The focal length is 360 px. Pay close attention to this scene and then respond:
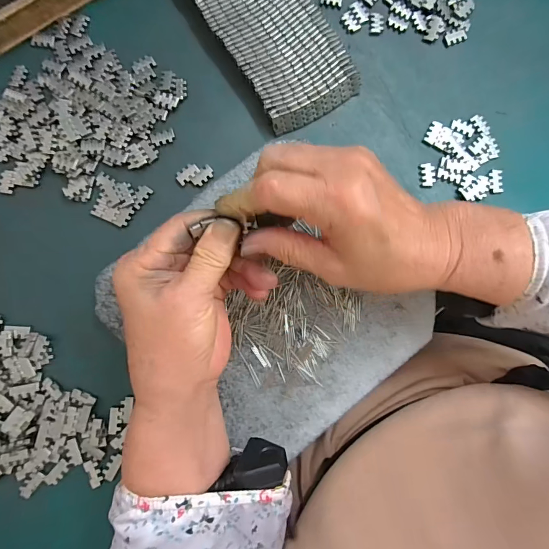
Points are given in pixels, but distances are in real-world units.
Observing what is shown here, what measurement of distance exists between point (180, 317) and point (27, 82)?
0.910 ft

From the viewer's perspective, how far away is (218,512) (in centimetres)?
22.8

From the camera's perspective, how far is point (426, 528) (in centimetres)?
19.2

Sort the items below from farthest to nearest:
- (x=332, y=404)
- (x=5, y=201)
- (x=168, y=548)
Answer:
(x=5, y=201)
(x=332, y=404)
(x=168, y=548)

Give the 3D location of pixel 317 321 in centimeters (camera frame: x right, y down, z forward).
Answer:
(3.6, 3.7, 28.7)

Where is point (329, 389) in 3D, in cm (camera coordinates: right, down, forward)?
(4.5, 8.9, 28.3)

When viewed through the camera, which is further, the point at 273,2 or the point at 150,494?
the point at 273,2

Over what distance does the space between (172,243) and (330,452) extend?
0.230 m

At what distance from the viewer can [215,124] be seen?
0.310 m

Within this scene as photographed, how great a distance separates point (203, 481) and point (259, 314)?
0.381ft

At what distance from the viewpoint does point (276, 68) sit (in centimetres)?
29.4

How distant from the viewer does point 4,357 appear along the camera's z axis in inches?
11.73

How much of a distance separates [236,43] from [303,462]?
374 mm

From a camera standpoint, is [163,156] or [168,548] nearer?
[168,548]

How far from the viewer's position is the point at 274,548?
243 millimetres

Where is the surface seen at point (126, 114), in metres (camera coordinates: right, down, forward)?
(-0.124, -0.136, 0.305)

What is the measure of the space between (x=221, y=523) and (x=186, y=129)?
0.291 metres

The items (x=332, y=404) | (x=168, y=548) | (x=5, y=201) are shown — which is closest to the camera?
(x=168, y=548)

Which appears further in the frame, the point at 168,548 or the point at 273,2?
the point at 273,2

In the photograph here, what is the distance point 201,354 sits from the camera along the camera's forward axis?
21.2 centimetres

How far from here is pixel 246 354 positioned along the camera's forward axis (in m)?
0.289

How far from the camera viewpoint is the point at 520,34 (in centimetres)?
30.8

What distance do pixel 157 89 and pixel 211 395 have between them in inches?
10.03
